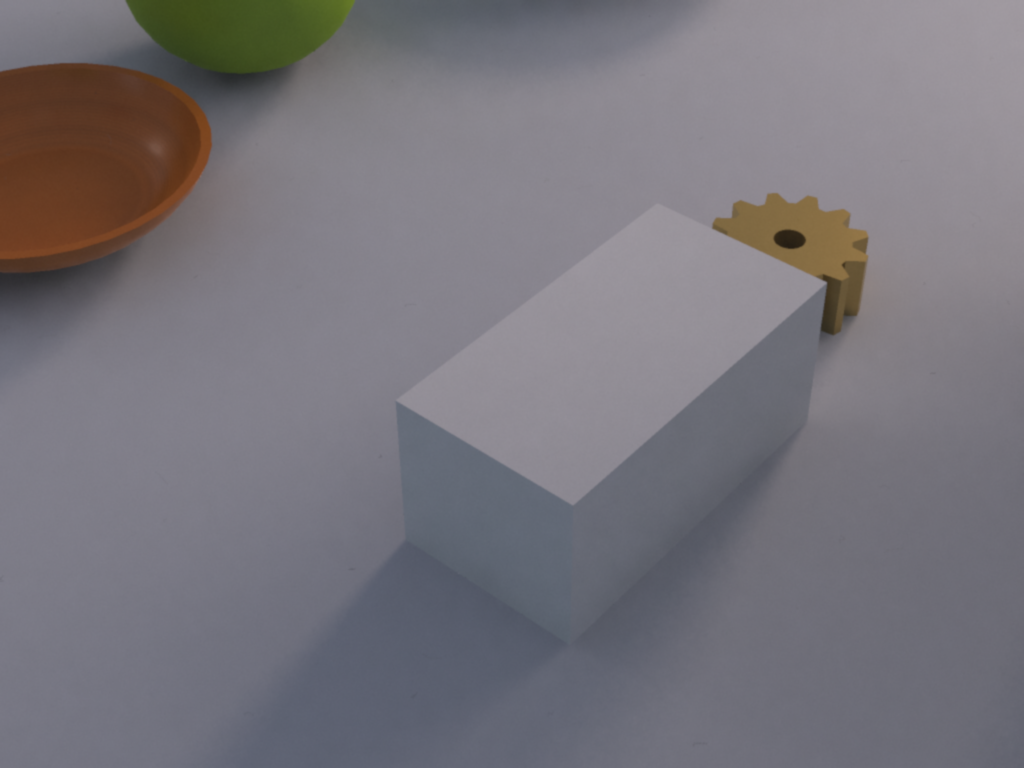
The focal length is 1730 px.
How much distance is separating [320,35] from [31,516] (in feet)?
0.63

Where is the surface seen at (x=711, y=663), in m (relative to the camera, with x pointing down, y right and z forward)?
(0.059, 0.042, 0.365)

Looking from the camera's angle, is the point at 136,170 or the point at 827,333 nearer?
the point at 827,333

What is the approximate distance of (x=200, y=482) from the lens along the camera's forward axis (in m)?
0.41

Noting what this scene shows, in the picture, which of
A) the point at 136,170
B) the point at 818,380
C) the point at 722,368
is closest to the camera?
the point at 722,368

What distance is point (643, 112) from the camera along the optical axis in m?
0.52

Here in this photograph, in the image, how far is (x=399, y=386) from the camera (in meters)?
0.43

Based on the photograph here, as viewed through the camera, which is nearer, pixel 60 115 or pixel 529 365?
pixel 529 365

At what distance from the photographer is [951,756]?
34.7 centimetres

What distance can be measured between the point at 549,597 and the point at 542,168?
175 millimetres

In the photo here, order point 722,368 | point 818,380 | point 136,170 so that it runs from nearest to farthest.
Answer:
1. point 722,368
2. point 818,380
3. point 136,170

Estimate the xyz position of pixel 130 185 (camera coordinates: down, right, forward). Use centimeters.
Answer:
(-5.6, -10.8, 49.1)

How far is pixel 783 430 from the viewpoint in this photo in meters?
0.41

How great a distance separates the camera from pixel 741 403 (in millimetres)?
385

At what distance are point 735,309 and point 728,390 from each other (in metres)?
0.02

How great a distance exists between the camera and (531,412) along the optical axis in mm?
361

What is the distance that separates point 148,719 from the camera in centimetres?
35.6

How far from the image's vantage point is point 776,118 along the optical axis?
52.1 cm

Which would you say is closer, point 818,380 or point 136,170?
point 818,380

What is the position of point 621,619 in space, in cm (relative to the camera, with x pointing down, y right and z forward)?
(5.1, 2.4, 37.5)

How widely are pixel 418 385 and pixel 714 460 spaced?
0.07 metres

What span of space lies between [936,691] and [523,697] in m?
0.09

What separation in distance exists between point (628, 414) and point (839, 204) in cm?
15.5
